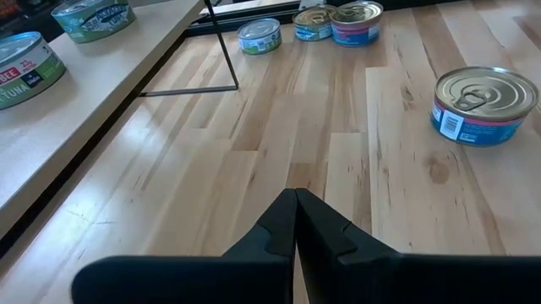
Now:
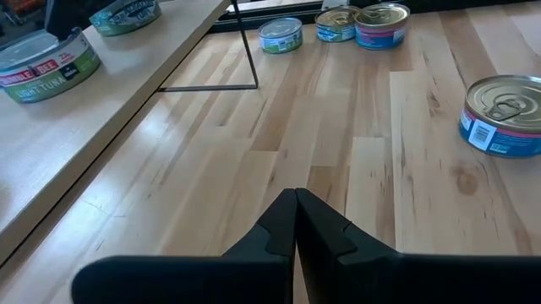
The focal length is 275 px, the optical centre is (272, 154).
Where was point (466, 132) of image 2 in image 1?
[437, 123]
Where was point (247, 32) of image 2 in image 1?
[225, 34]
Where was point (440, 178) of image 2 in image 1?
[414, 169]
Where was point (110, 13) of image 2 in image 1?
[82, 19]
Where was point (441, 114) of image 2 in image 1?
[415, 107]
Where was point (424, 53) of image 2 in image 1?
[399, 49]
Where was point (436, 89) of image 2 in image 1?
[410, 82]
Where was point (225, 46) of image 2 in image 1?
[205, 49]
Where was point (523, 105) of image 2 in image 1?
[488, 95]
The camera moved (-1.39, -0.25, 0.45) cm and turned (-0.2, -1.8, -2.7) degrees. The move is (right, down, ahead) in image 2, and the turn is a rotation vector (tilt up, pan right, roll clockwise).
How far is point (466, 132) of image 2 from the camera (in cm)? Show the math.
Match in image 1: (437, 123)
Lens distortion: small
With the camera's turn undone = (437, 123) rotated by (0.2, 1.8, 2.7) degrees = (450, 130)
Parallax in x = 450 - 466 = -16 px
Pixels from centre = 450 - 272 = 178 px
Depth = (focal length · move right - pixels from centre · move ahead) / parallax = (275 · (-1.39) - 178 · 0.45) / (-16) = (-382.25 - 80.1) / (-16) = -462.35 / (-16) = 28.9 cm
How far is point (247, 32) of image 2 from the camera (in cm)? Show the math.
Match in image 1: (225, 34)
Lens distortion: small
With the camera's turn undone = (225, 34) rotated by (0.2, 1.8, 2.7) degrees = (239, 32)
Parallax in x = 239 - 247 = -8 px, too small to triangulate
Depth ≈ 62.1 cm
